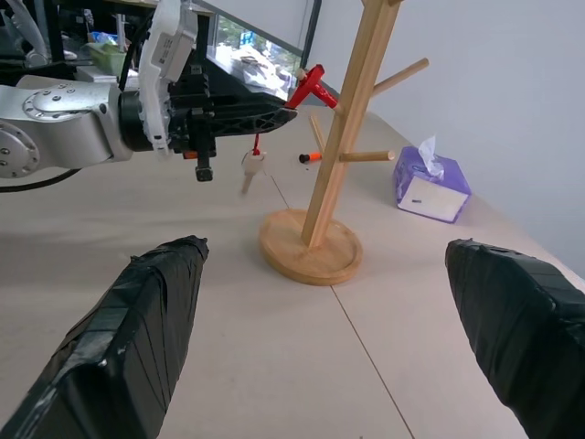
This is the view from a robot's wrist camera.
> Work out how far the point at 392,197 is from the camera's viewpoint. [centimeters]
Roughly 59.0 centimeters.
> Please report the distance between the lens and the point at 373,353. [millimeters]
332 millimeters or so.
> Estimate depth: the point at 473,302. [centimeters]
I'd say 8.7 centimeters.
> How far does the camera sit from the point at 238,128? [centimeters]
Depth: 30.9 centimeters.
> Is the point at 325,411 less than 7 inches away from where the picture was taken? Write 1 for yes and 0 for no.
0
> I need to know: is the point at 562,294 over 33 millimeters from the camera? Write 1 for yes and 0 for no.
1
